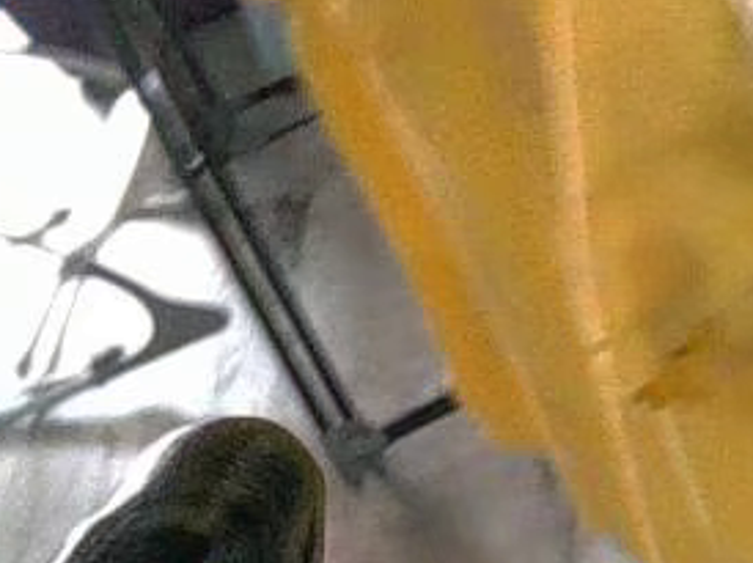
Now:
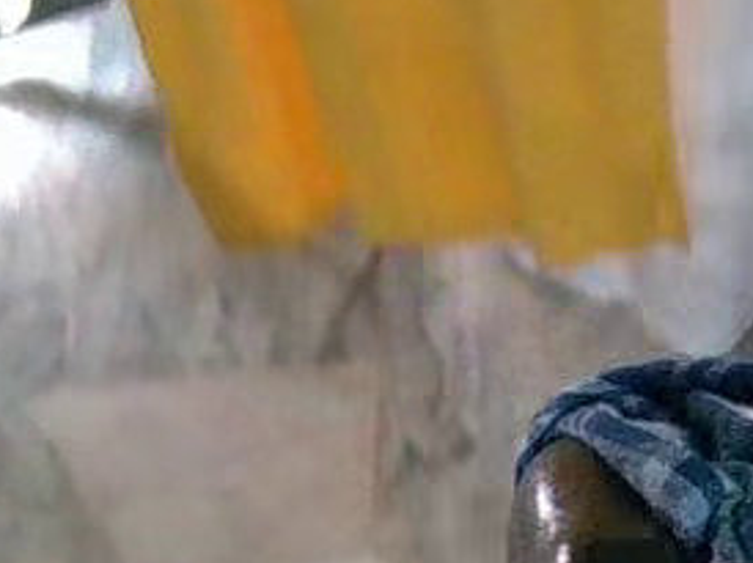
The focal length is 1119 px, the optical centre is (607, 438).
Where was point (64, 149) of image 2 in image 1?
hidden
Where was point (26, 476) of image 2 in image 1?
out of view
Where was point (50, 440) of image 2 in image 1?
out of view
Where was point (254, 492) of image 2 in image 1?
out of view
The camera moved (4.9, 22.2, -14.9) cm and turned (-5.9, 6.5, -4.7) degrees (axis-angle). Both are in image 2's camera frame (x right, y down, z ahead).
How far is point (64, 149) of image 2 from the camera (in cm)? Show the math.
Match in image 1: hidden, so can't triangulate
Depth ≈ 120.4 cm
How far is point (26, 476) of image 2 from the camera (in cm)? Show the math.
Match in image 1: out of view, so can't triangulate
Depth ≈ 96.8 cm
